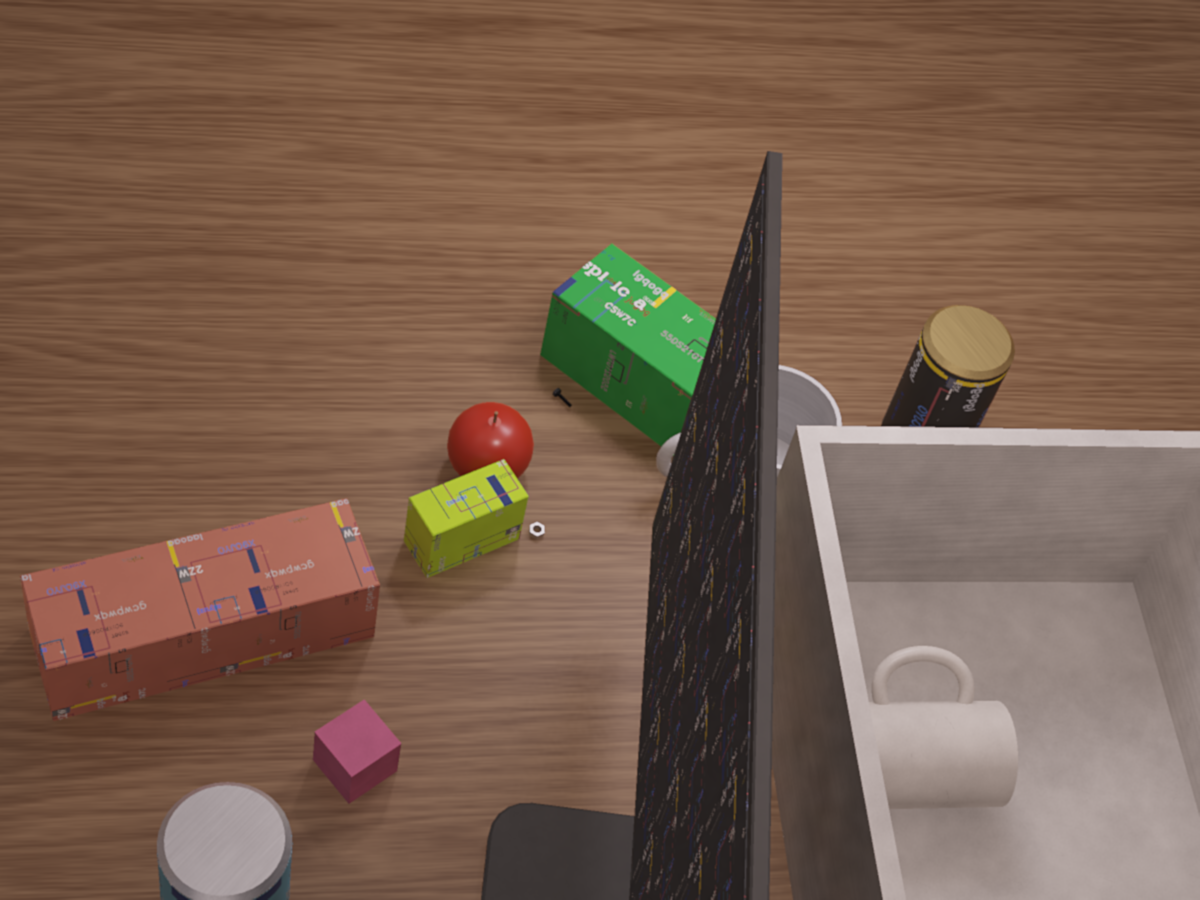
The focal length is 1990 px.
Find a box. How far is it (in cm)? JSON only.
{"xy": [200, 607], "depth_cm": 123.5}
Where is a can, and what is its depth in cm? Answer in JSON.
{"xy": [952, 371], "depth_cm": 137.1}
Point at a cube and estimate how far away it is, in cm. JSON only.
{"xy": [356, 751], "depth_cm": 122.6}
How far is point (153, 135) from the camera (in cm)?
154.8
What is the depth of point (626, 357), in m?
1.41
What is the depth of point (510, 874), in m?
1.22
